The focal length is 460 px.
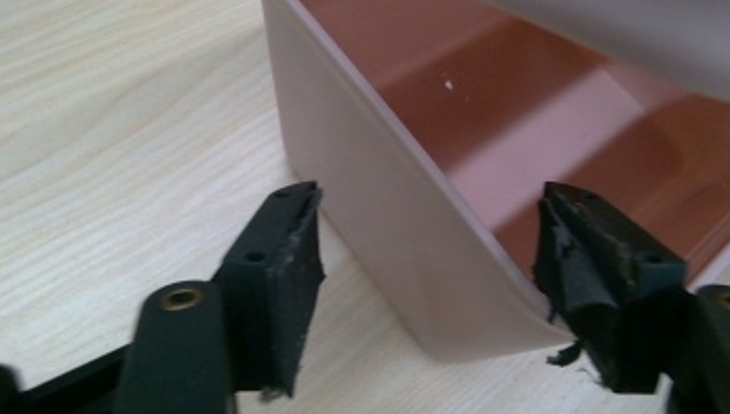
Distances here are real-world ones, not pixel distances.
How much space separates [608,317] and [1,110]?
28.9 centimetres

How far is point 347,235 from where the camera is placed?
21.4cm

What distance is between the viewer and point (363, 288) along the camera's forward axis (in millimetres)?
222

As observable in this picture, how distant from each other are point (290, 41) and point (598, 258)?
103 mm

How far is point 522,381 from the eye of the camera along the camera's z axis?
0.212 metres

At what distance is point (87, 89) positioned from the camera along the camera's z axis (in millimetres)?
250

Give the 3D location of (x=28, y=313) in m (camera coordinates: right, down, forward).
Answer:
(-0.144, 0.046, 0.205)

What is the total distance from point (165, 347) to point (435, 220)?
7.4 cm

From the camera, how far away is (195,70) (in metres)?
0.261

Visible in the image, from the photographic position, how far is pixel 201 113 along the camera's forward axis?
0.251m

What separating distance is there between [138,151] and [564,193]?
21.6cm

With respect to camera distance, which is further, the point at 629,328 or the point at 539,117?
the point at 539,117

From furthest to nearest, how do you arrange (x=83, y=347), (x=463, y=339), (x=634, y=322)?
(x=83, y=347), (x=463, y=339), (x=634, y=322)

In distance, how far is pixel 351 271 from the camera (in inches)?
8.85

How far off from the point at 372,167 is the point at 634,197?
0.201m

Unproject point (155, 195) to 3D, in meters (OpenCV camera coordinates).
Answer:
(-0.103, -0.006, 0.231)

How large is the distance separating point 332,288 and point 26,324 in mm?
130

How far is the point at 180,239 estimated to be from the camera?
0.223 meters

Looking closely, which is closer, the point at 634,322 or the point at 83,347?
the point at 634,322

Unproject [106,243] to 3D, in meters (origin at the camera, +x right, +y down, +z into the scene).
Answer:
(-0.120, 0.017, 0.220)

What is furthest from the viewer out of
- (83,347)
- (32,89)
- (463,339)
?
(32,89)

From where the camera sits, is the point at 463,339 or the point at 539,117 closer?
the point at 463,339

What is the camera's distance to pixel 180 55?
26.4 cm
